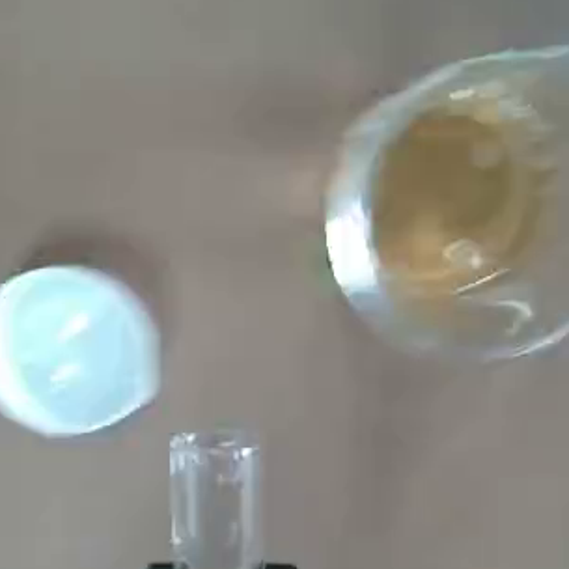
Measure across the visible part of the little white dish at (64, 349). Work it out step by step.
Real span ~ 6.8 cm
Edges: (64, 265), (64, 435)
Span in pixels = 435 - 265 = 170 px
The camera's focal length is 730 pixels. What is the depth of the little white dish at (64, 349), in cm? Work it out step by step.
Distance from the camera = focal length * real span / span in pixels = 730 * 6.8 / 170 = 29.2 cm
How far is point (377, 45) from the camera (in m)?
0.259
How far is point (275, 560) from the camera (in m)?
0.337
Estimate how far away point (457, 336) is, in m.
0.200
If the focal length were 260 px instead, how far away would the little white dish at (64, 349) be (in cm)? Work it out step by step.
Distance from the camera = focal length * real span / span in pixels = 260 * 6.8 / 170 = 10.4 cm
